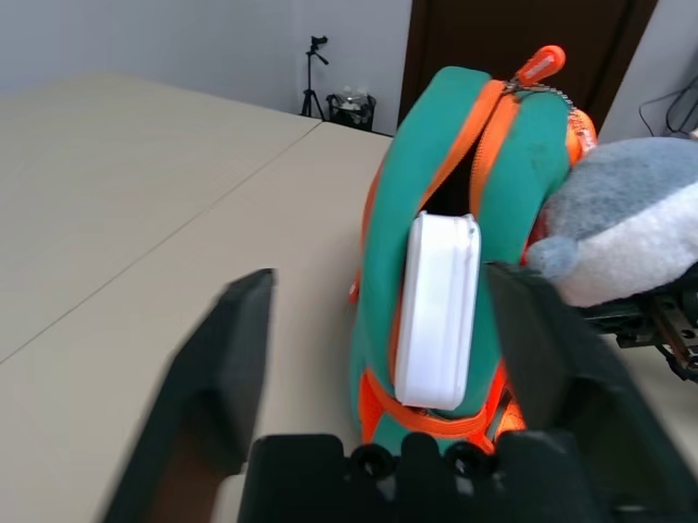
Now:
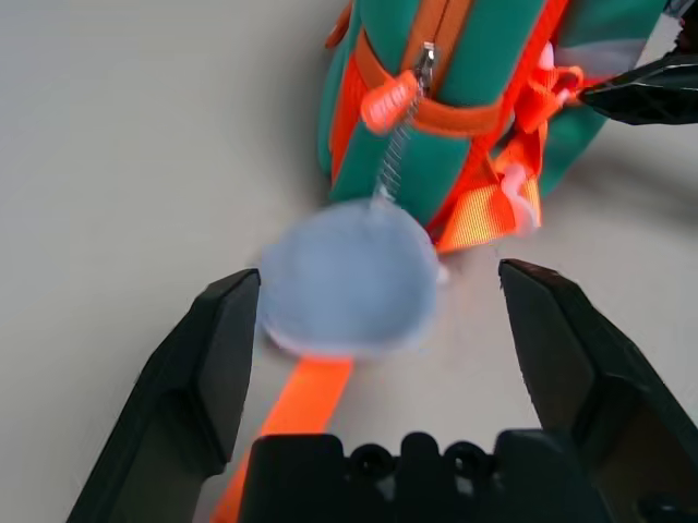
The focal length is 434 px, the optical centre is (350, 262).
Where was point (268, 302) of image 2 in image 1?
out of view
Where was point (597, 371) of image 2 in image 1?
on the gripper
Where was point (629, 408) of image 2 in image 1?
on the gripper
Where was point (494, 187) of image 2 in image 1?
hidden
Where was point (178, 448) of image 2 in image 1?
on the gripper
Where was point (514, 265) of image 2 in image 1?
on the gripper
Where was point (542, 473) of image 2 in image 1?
on the gripper
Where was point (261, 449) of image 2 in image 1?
on the gripper
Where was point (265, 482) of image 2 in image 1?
on the gripper
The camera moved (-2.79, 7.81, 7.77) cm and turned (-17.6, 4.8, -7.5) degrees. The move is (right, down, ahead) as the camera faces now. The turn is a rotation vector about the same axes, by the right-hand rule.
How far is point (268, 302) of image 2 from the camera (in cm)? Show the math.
Same point in image 1: out of view, so can't triangulate
Depth ~ 21.7 cm
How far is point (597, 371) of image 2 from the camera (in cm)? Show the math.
Same point in image 1: it moves with the camera, so can't triangulate
Depth ~ 7.7 cm
